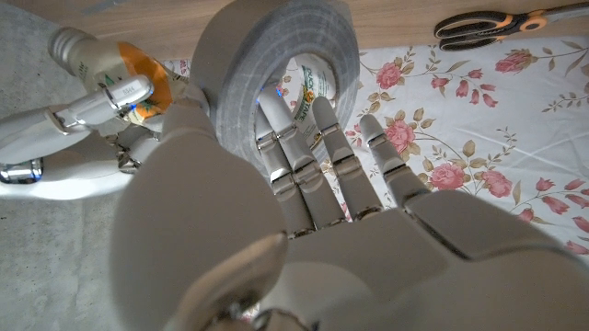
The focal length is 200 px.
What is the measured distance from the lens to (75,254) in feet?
2.404

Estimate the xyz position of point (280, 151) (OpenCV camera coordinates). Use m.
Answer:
(-0.008, -0.012, 0.116)

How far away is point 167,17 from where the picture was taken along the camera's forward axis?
46.8 cm

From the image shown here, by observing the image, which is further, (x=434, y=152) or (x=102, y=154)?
(x=434, y=152)

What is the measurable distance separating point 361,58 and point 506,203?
35.3cm

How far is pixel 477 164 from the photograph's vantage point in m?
0.342

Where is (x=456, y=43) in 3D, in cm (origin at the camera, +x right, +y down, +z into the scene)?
(27.1, -20.3, 34.3)

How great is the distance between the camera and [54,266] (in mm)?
693

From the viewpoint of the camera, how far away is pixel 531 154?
1.025 feet

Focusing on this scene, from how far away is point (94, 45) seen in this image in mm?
179

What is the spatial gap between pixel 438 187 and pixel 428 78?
18.6cm

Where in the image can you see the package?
(116, 78)

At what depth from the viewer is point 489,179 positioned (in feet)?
1.096

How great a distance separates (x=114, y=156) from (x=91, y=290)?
927 mm

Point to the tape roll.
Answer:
[275, 55]

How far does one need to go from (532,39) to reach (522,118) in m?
0.112

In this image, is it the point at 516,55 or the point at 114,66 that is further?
the point at 516,55

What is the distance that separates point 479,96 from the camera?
34.5 centimetres

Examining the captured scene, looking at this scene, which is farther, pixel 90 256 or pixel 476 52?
pixel 90 256
